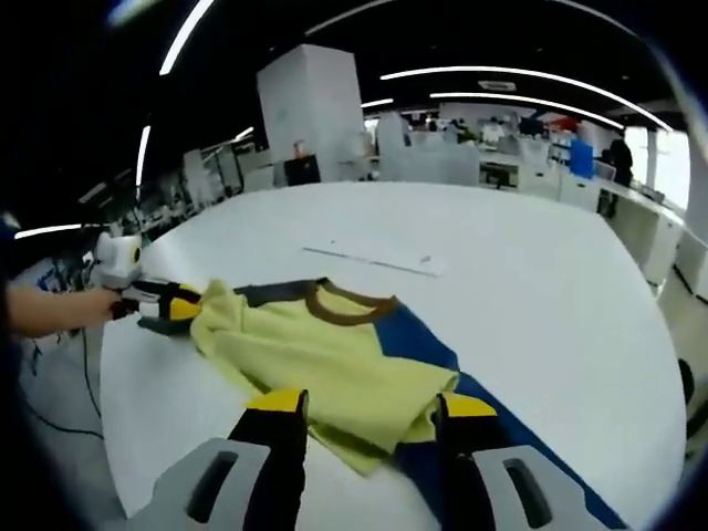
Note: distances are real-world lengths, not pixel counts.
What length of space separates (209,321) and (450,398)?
0.314 metres

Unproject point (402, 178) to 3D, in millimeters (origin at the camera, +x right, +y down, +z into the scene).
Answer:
(168, -490, 1007)

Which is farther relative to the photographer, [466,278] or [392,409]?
[466,278]

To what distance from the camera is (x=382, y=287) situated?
336mm

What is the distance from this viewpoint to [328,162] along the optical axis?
2.745 meters

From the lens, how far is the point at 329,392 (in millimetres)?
179

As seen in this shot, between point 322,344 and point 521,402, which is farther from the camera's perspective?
point 322,344

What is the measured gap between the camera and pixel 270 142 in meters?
2.876

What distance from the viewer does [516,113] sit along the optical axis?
3.227 meters

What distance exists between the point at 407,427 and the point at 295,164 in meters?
2.977

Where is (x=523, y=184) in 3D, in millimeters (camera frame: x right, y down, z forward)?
(1356, -860, 1557)

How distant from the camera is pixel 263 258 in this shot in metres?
0.476

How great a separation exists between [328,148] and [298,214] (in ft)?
8.279

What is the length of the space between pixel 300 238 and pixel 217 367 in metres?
0.365

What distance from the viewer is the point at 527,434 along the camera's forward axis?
0.130 meters

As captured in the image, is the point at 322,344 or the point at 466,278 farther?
the point at 466,278

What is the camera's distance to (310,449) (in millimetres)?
158
